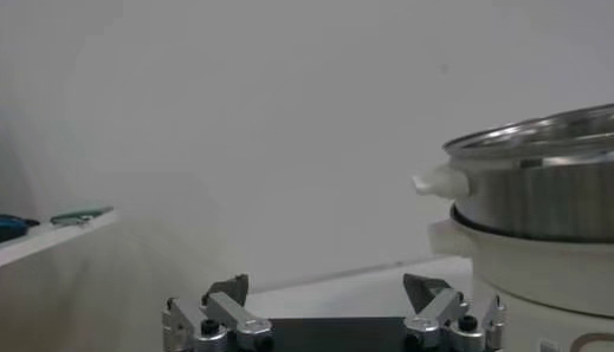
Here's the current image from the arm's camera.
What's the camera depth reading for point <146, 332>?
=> 76 centimetres
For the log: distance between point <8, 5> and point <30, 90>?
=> 16 centimetres
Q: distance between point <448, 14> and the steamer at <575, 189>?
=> 47 centimetres
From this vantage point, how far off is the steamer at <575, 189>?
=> 27 centimetres
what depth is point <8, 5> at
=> 72 centimetres
